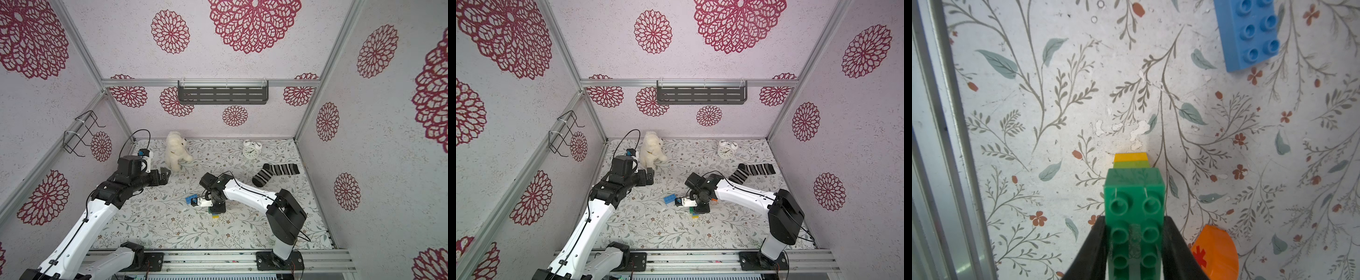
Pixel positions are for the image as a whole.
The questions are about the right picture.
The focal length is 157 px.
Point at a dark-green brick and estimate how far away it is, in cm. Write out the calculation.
Pixel: (1134, 205)
Edges: (1106, 223), (1163, 223)
Apparent size = 1163 - 1106 = 57 px
True size ≈ 3.0 cm
Depth = focal length * true size / apparent size = 157 * 3.0 / 57 = 8.3 cm
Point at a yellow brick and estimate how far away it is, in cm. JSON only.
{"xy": [1131, 157], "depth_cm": 15.4}
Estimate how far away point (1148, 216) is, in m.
0.08
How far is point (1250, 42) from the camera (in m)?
0.12
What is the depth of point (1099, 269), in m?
0.08
